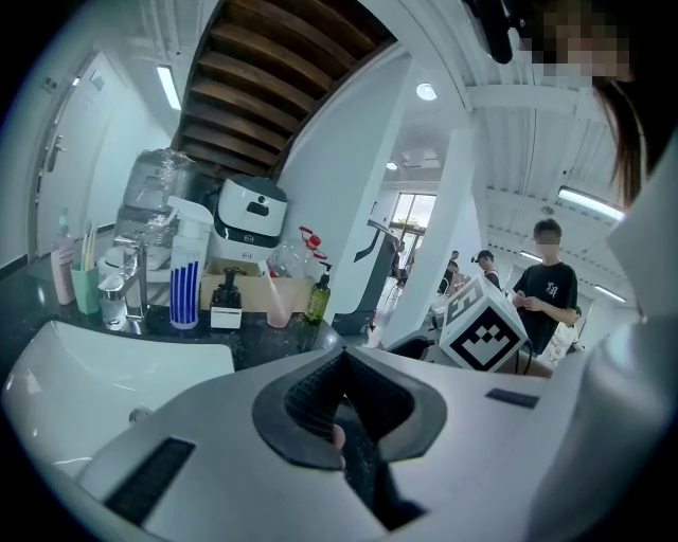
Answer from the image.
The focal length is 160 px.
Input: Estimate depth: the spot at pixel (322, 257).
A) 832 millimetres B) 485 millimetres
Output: A) 832 millimetres
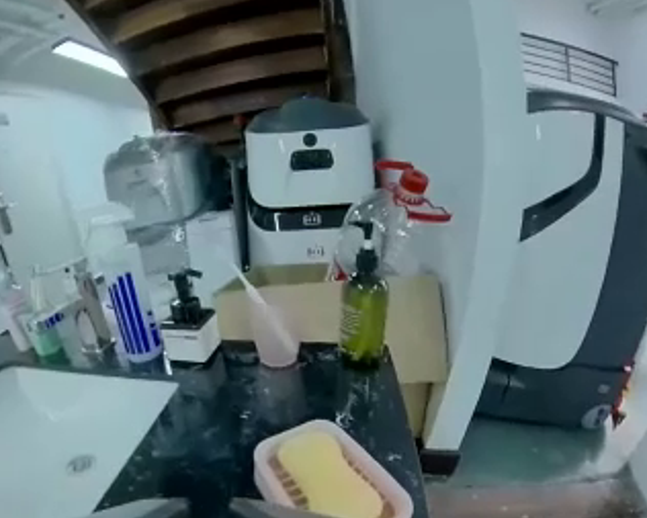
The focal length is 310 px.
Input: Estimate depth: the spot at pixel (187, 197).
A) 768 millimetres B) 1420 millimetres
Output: B) 1420 millimetres
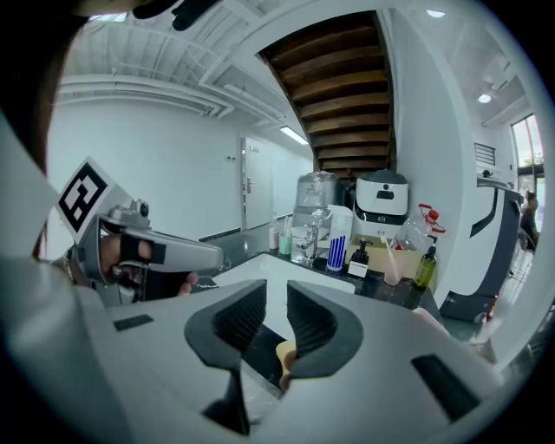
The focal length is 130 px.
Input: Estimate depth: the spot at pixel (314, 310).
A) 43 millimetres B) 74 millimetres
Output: B) 74 millimetres
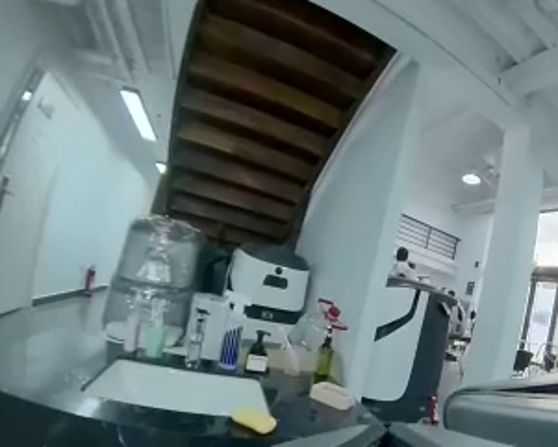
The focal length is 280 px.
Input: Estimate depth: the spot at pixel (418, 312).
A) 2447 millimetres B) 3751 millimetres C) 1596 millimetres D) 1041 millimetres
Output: C) 1596 millimetres
